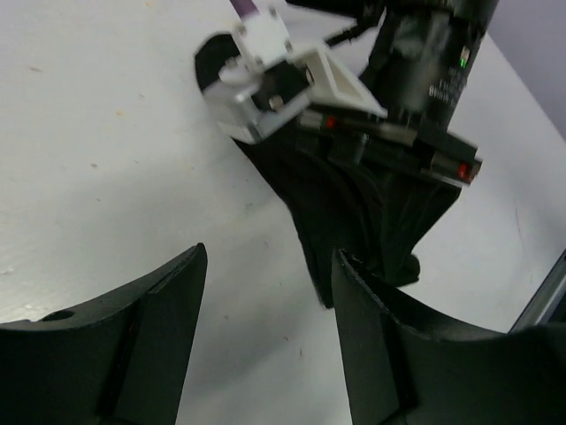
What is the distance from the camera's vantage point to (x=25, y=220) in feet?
0.62

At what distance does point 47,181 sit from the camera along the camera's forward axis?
0.661 feet

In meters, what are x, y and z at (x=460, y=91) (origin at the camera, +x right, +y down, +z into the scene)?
(0.100, -0.069, 0.191)

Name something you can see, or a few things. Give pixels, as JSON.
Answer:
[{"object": "sock", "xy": [354, 213]}]

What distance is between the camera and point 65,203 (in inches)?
7.92

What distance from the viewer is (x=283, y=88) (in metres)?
0.15

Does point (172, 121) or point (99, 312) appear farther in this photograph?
point (172, 121)

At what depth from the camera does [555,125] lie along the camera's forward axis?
547 millimetres

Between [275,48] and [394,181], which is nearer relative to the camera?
[275,48]

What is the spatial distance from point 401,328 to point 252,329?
167mm

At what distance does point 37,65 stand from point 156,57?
7.9 cm

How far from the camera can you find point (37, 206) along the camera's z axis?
19.4 cm

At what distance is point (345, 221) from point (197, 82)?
0.522ft

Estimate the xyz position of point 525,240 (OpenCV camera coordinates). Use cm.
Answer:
(27.4, 2.9, 38.4)

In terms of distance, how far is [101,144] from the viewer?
0.728 ft

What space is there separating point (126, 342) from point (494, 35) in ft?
2.26

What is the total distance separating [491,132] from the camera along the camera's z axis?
0.43m

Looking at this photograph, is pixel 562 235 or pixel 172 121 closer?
pixel 172 121
